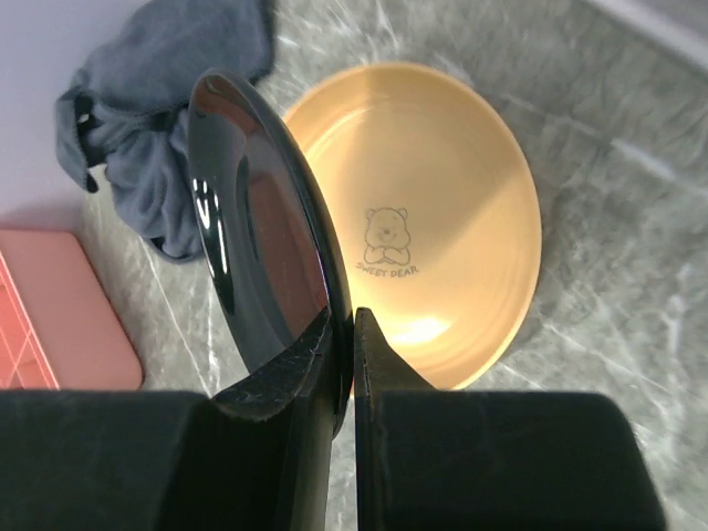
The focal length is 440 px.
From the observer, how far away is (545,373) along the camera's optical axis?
0.235 m

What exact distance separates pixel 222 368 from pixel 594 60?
354 millimetres

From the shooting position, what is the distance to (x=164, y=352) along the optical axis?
438 millimetres

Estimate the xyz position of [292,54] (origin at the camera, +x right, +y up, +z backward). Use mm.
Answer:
(-50, 150, -313)

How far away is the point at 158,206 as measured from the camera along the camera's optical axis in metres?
0.366

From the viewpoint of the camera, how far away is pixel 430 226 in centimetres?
26.2

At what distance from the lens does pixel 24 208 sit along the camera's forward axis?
47.8 centimetres

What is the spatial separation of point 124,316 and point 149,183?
7.33 inches

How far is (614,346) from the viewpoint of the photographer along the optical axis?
215 millimetres

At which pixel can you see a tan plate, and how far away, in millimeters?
[444,210], 256 millimeters

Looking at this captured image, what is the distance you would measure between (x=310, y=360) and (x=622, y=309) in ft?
0.595

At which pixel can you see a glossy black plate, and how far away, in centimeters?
[259,232], 19.9 centimeters

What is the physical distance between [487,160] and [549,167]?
0.032 meters

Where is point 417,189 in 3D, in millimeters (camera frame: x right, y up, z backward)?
(33, 45, -266)

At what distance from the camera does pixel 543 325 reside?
233 millimetres

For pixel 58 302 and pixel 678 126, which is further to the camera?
pixel 58 302

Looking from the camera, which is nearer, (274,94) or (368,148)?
(368,148)

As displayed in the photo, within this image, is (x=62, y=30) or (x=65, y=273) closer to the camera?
(x=62, y=30)

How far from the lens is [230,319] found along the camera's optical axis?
242mm
